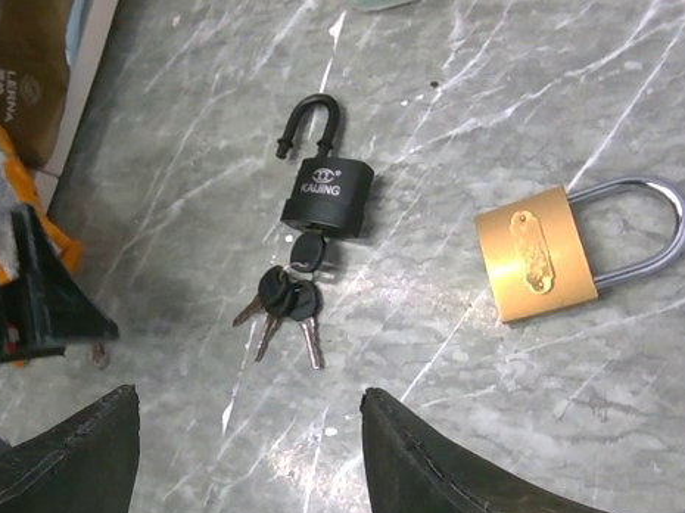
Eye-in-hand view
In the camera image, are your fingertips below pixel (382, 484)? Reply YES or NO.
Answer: NO.
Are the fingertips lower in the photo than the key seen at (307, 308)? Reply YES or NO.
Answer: YES.
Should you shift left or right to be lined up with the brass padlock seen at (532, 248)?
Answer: Right.
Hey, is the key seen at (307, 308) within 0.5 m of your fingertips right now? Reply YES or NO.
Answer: YES.
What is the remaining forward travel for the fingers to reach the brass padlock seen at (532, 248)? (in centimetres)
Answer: Around 15.7 cm.
